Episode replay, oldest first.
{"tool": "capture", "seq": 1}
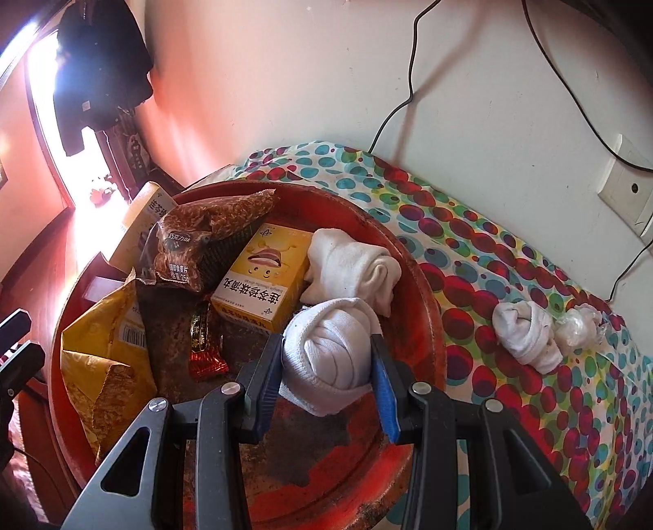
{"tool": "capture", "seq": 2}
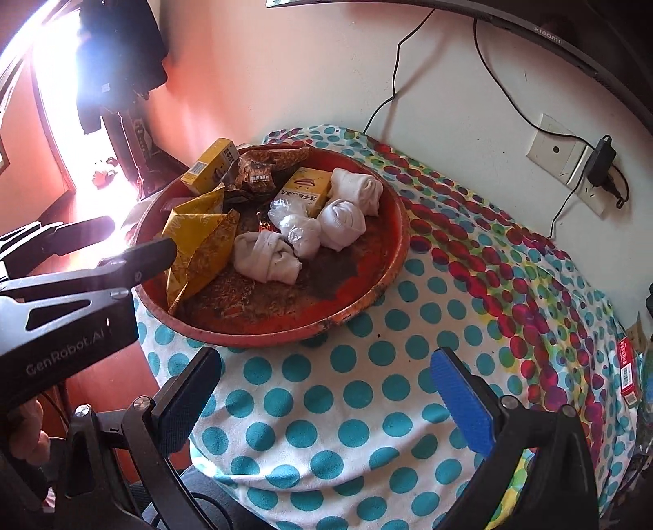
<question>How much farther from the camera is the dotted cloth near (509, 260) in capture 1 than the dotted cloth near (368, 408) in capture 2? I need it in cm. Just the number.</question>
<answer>4.1</answer>
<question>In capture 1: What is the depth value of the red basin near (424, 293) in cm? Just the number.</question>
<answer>15.7</answer>
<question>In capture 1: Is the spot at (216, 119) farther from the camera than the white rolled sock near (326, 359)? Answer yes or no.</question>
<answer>yes</answer>
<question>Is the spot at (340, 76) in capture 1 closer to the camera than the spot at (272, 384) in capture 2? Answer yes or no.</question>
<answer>no</answer>
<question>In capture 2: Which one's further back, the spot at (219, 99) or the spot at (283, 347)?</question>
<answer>spot at (219, 99)</answer>
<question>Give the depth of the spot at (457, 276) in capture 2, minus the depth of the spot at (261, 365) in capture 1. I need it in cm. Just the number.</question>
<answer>17.7</answer>
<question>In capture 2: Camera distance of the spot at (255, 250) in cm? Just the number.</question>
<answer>23.6</answer>
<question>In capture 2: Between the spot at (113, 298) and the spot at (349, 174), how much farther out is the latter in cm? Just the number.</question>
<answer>22.7</answer>
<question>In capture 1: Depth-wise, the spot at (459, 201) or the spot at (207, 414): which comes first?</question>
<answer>spot at (207, 414)</answer>
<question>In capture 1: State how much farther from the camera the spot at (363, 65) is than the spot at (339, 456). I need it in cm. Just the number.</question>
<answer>12.4</answer>
